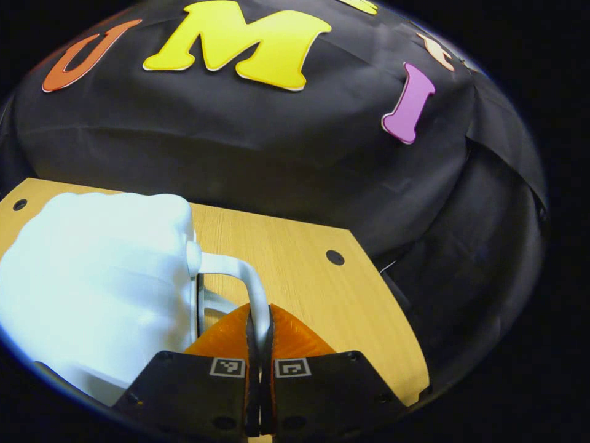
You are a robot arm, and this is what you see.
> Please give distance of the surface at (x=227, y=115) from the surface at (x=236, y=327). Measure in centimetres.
37.7 cm
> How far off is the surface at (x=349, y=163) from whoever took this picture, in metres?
0.451 m
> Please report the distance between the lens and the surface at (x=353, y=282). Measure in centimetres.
41.0 cm
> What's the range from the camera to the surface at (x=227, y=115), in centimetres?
30.4 cm
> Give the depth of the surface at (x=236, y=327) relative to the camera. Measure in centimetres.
10.0 cm
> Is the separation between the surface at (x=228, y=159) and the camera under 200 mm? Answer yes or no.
no
